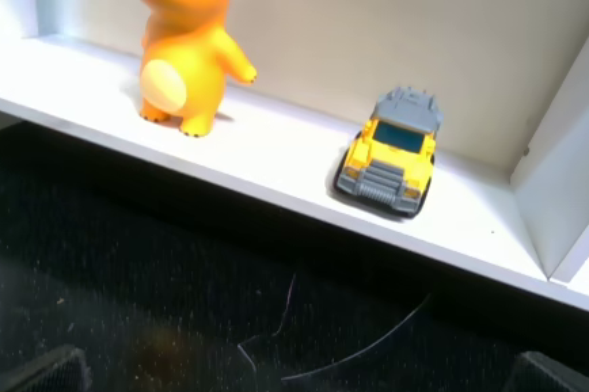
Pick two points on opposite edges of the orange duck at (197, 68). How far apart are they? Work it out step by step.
Real size ≈ 8.5 cm
Endpoints: (140, 68), (254, 68)
Size in the image = 254 − 140 = 114 px
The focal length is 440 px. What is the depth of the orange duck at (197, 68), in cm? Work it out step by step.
Depth = focal length × real size / size in the image = 440 × 8.5 / 114 = 32.8 cm
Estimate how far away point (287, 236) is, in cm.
43.2
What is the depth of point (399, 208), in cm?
28.9
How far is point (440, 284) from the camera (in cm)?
42.1
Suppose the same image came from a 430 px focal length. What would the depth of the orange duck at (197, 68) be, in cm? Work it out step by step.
Depth = focal length × real size / size in the image = 430 × 8.5 / 114 = 32.1 cm
